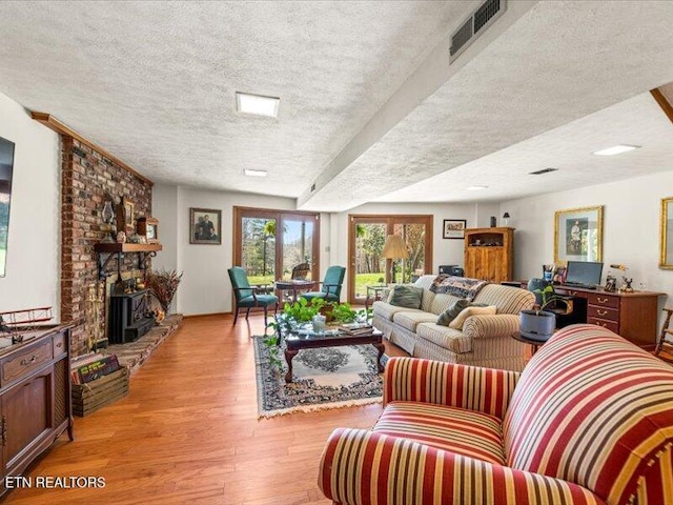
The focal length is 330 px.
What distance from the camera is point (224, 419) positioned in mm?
2461

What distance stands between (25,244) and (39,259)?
21 centimetres

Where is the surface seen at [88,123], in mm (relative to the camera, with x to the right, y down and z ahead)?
(-2138, -1112, 2875)

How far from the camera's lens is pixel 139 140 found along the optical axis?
130 inches

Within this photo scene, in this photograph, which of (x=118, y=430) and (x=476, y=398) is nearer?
(x=476, y=398)

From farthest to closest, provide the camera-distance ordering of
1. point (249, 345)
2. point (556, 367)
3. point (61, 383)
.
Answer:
point (249, 345) → point (61, 383) → point (556, 367)

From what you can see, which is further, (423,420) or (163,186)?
(163,186)

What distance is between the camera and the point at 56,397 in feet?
6.71

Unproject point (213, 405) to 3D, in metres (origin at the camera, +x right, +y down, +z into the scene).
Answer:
(-0.98, 1.23, 2.67)

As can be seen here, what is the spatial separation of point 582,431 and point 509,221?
701 centimetres

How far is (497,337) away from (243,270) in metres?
3.96

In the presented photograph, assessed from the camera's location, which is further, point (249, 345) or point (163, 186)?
point (163, 186)

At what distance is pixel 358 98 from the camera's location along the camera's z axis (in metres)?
2.34

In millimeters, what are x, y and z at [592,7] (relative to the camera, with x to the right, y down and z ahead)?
(879, -840, 1144)

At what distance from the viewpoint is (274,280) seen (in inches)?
261

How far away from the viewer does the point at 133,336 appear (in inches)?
157

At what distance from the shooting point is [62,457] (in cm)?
201

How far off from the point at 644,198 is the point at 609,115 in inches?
116

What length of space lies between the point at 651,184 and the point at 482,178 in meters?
2.15

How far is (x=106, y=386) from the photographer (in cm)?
266

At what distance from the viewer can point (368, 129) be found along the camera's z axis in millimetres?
2750

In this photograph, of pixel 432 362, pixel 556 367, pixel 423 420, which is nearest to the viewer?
pixel 556 367

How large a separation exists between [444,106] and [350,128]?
1101 millimetres
